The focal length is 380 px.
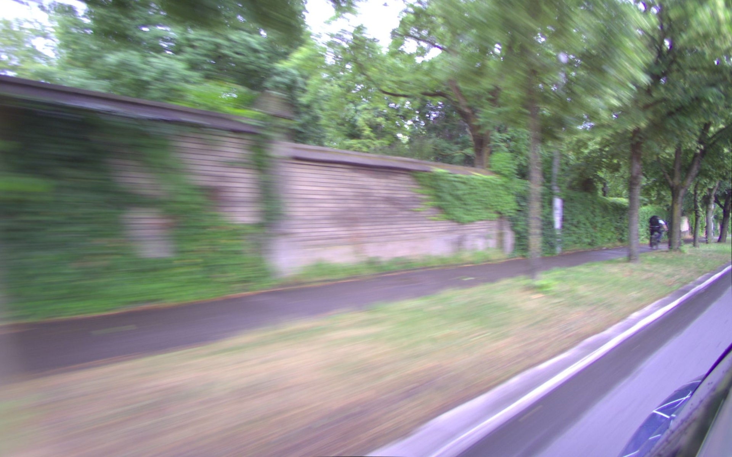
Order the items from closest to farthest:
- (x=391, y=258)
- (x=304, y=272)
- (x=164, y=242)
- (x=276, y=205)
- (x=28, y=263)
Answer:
(x=28, y=263), (x=164, y=242), (x=276, y=205), (x=304, y=272), (x=391, y=258)

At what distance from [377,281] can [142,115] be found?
4632 millimetres

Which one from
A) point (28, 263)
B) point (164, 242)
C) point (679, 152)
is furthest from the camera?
point (679, 152)

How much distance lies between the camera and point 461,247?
34.5ft

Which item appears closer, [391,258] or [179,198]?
[179,198]

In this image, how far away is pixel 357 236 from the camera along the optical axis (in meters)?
8.07

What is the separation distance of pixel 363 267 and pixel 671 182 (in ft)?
61.4

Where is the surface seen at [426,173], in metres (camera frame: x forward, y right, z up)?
(9.34, 1.61, 1.20)

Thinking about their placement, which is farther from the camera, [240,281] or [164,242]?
[240,281]

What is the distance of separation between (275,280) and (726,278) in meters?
12.4

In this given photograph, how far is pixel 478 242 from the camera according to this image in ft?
37.0

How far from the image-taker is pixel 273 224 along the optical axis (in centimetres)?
642

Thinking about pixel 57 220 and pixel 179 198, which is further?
pixel 179 198

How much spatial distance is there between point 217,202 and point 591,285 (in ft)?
22.2

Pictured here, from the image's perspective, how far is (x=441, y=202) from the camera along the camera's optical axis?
9.88m

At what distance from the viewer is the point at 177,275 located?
5.32m

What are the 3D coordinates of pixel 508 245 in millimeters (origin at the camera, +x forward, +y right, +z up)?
(12022, 4670, -636)

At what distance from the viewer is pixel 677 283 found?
843 centimetres

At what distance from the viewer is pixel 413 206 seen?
30.4 feet

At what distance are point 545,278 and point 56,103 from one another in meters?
8.20

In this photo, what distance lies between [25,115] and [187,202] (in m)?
2.02

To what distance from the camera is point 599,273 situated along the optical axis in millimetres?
8706

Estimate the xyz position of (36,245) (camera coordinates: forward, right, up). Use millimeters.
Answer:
(4385, -3760, -234)
